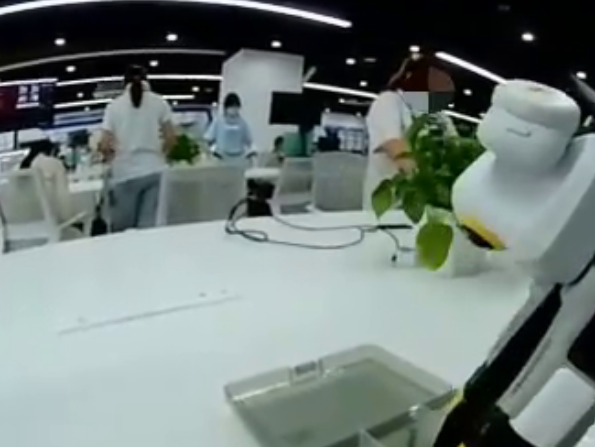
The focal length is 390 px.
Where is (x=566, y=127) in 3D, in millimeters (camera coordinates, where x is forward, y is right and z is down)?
(119, 99, -43)

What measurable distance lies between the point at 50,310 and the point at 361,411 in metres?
0.51

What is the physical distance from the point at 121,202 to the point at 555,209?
99.63 inches

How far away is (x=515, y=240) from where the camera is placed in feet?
0.43

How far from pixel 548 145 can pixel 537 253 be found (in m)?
0.04

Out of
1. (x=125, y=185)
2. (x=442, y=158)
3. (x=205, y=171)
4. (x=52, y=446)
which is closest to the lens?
(x=52, y=446)

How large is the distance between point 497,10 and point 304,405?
4.67 m

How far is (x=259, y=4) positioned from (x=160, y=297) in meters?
4.09

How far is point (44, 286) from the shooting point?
619 millimetres

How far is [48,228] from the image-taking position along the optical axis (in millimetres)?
1697

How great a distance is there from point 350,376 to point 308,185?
2681 mm

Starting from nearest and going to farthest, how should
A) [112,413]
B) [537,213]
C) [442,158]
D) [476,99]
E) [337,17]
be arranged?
[537,213]
[112,413]
[442,158]
[337,17]
[476,99]

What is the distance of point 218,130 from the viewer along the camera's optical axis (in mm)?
3978

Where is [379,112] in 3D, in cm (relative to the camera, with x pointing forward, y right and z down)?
(174.6, 36.4, -53.1)

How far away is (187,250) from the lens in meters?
0.84

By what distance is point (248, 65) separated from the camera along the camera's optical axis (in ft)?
17.88

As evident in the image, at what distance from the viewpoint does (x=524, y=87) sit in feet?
0.43

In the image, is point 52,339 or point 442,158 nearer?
point 52,339

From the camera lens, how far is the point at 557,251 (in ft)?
0.39

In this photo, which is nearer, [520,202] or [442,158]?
[520,202]

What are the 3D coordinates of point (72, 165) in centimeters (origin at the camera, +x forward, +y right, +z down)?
(557.5, -372.0, -112.5)

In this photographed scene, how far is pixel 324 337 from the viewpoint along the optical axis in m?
0.45

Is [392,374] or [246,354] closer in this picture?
[392,374]
